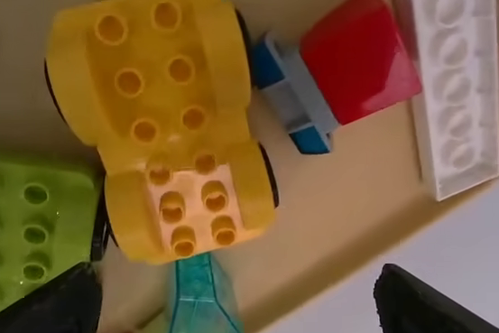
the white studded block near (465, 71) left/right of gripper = right
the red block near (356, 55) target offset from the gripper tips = right 4.0 cm / up 5.2 cm / forward 4.8 cm
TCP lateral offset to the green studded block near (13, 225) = left 7.7 cm
